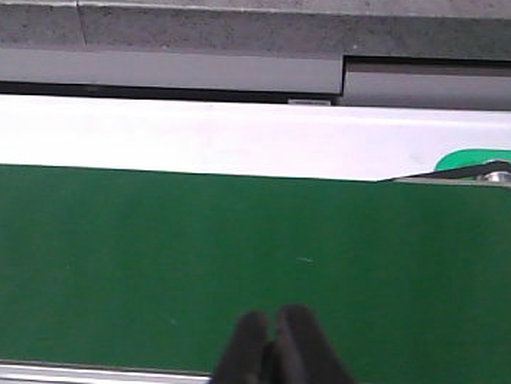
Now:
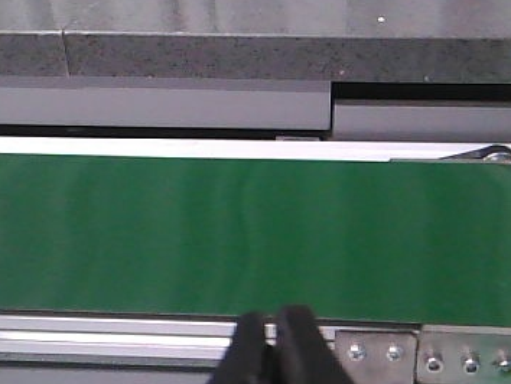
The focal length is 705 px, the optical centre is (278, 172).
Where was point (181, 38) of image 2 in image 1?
[195, 11]
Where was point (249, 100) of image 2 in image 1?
[262, 67]
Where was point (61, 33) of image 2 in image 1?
[75, 5]
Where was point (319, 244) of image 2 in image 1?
[328, 287]
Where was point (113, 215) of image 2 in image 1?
[141, 247]
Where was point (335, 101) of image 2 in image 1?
[347, 68]
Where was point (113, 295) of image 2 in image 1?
[147, 346]
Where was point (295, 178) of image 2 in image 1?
[306, 200]
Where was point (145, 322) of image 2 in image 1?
[175, 376]
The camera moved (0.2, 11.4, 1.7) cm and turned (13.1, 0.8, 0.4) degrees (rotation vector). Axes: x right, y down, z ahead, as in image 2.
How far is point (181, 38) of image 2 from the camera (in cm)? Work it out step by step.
In image 1: (195, 11)
Lens distortion: small
Corrected for the turn = (195, 11) rotated by (-13.1, -0.8, -0.4) degrees = (187, 175)
Disparity in y = 175 - 38 = 137 px
Pixels from centre = 175 - 172 = 3 px
Depth = (focal length * move down - pixels from centre * move ahead) / disparity = (705 * 11.4 - 3 * 1.7) / 137 = (8037 - 5.1) / 137 = 8031.9 / 137 = 58.6 cm
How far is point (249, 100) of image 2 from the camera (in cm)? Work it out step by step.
In image 1: (262, 67)
Lens distortion: small
Corrected for the turn = (262, 67) rotated by (-13.1, -0.8, -0.4) degrees = (252, 229)
Disparity in y = 229 - 100 = 129 px
Pixels from centre = 229 - 172 = 57 px
Depth = (focal length * move down - pixels from centre * move ahead) / disparity = (705 * 11.4 - 57 * 1.7) / 129 = (8037 - 96.9) / 129 = 7940.1 / 129 = 61.6 cm
